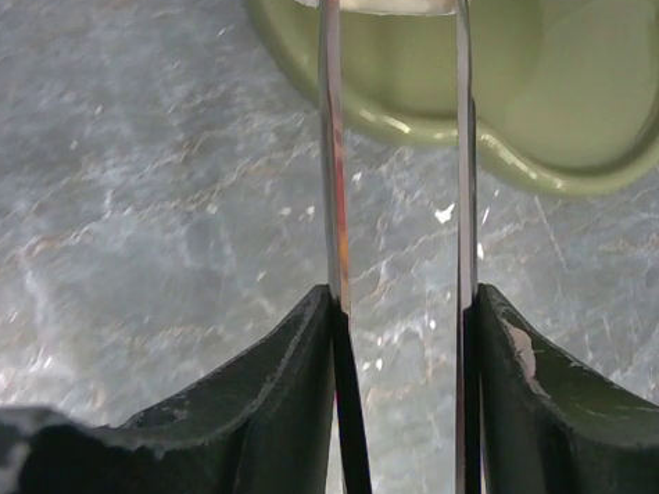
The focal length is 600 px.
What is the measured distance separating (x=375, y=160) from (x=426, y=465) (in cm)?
14.3

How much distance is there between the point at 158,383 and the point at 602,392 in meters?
0.197

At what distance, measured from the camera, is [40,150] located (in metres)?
0.233

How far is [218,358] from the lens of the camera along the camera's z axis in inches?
9.88

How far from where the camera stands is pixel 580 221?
303mm

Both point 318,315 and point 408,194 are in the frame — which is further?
point 408,194

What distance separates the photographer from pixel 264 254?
0.256 metres

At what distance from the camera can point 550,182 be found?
11.10 inches

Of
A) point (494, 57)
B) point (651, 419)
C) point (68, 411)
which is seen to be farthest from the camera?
point (494, 57)

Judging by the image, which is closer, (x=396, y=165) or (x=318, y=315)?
(x=318, y=315)

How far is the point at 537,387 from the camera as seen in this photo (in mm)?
82

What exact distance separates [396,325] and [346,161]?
0.253 ft

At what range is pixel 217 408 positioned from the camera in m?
0.080

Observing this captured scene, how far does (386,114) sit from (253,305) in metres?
0.099

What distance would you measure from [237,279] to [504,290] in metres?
0.129

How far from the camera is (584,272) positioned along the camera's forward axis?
0.304 meters

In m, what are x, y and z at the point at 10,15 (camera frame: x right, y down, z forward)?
(-0.114, -0.084, 0.230)

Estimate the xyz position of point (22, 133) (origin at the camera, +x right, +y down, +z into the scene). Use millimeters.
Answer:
(-109, -41, 231)

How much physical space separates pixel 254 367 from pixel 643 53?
0.306 m

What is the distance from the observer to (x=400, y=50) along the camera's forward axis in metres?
0.267

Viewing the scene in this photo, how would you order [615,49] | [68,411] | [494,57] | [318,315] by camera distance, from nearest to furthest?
1. [318,315]
2. [68,411]
3. [494,57]
4. [615,49]

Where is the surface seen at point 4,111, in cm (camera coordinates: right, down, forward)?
(-11.5, -4.9, 23.0)
